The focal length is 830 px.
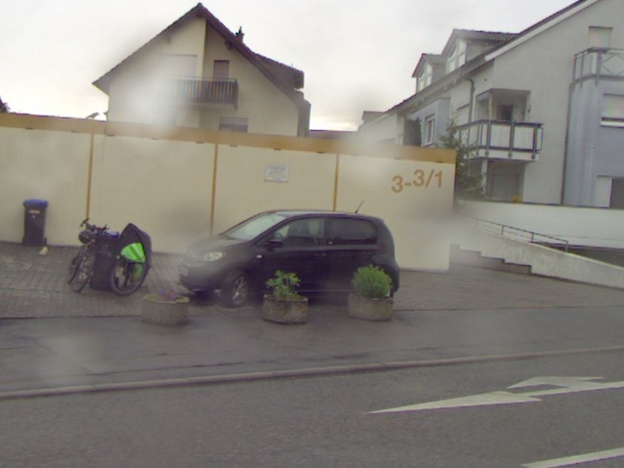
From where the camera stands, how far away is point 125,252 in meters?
12.6

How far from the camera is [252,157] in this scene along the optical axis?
792 inches

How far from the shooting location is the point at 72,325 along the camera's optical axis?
9.64 meters

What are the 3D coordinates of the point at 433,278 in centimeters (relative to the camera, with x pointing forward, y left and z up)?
(1799, -246, -88)

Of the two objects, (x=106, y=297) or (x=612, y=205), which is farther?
(x=612, y=205)

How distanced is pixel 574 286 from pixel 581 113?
15.1 m

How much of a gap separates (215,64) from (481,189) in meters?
14.2

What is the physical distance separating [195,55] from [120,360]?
32918 mm

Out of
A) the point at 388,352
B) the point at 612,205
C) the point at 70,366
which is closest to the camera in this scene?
the point at 70,366

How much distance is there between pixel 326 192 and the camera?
20652 mm

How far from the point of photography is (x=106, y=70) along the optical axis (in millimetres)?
39138

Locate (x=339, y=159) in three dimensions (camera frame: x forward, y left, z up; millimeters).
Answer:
(20699, -597, 1757)

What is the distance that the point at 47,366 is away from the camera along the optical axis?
789 centimetres

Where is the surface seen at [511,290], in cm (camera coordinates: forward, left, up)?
(1705, -379, -106)

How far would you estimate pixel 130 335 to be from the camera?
9619 millimetres

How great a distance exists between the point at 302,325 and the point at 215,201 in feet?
30.4

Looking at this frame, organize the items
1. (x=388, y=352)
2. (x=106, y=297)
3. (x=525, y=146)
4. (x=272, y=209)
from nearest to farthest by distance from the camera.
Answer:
(x=388, y=352) → (x=106, y=297) → (x=272, y=209) → (x=525, y=146)

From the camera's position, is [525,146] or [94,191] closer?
[94,191]

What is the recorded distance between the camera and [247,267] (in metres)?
12.9

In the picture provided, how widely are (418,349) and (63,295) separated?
5013 mm

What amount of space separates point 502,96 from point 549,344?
25042 mm

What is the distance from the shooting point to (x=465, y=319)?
12.7 meters

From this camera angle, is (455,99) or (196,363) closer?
(196,363)
